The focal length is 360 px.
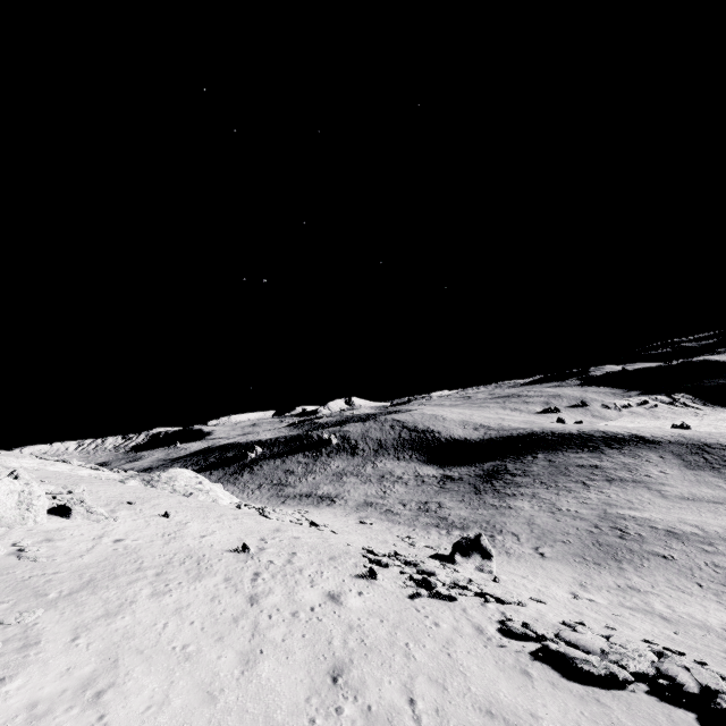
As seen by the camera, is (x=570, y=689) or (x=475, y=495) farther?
(x=475, y=495)

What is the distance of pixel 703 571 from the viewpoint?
2395cm

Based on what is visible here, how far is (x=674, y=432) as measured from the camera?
6675 centimetres

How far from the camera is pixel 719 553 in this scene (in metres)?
26.2

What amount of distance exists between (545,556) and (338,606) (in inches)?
878

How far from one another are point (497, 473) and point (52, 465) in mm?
60214

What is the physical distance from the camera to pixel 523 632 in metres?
13.3

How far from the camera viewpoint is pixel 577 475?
2061 inches

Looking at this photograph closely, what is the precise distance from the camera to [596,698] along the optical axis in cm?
1010

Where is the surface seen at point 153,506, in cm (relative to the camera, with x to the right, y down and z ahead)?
(-1473, 1010, 2555)

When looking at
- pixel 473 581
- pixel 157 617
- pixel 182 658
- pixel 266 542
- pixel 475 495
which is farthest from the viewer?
pixel 475 495

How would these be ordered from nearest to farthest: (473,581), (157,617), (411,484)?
(157,617) < (473,581) < (411,484)

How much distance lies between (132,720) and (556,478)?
56819 millimetres

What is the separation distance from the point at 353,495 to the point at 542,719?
57491mm

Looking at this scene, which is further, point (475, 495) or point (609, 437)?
point (609, 437)

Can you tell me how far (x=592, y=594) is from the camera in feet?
72.4

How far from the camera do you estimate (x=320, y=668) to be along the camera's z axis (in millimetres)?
10344

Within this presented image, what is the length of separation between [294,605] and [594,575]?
22340 millimetres

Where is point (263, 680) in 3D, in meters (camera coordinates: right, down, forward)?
(-2.64, 8.43, 9.66)

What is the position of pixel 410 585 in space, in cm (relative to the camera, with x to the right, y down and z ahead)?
(221, 1047, 1705)

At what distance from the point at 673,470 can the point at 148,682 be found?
6449 cm

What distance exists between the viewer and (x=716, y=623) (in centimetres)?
1828

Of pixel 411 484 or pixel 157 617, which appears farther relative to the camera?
pixel 411 484
